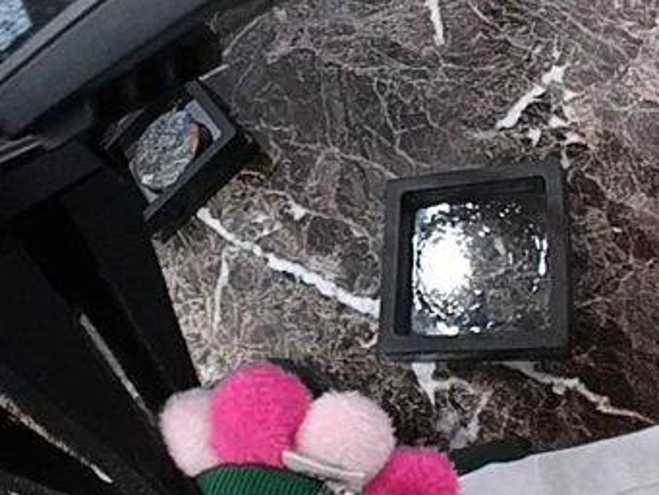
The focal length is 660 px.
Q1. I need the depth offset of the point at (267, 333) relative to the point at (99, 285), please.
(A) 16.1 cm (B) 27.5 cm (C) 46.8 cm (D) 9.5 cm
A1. (A) 16.1 cm

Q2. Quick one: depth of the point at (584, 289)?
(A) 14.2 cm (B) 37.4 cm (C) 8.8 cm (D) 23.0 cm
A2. (D) 23.0 cm

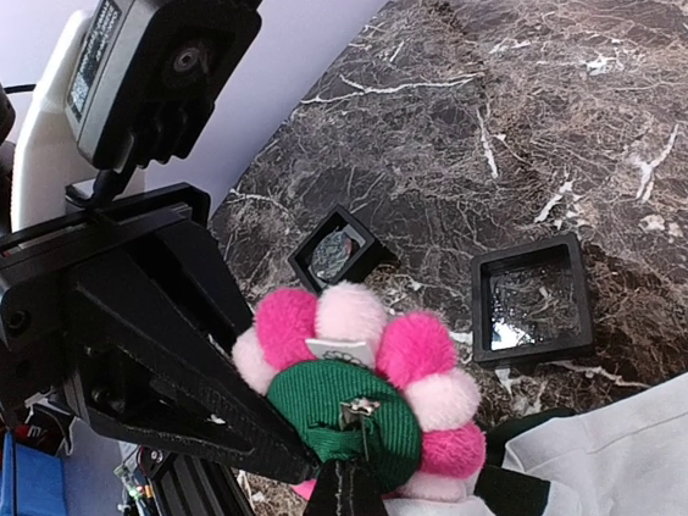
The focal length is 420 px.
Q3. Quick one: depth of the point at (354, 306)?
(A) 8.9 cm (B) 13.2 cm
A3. (A) 8.9 cm

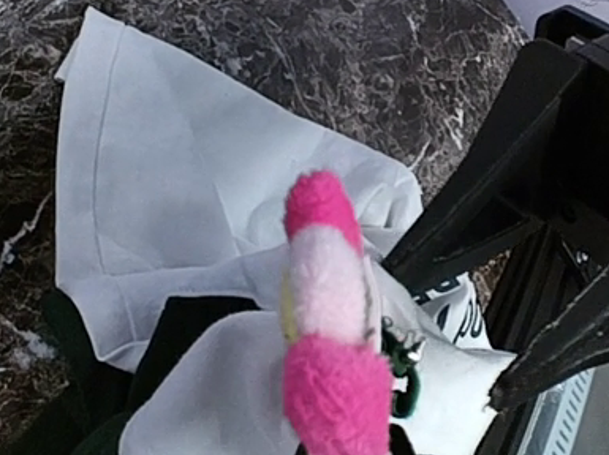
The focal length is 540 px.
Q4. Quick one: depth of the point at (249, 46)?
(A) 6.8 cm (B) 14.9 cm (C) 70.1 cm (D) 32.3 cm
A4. (D) 32.3 cm

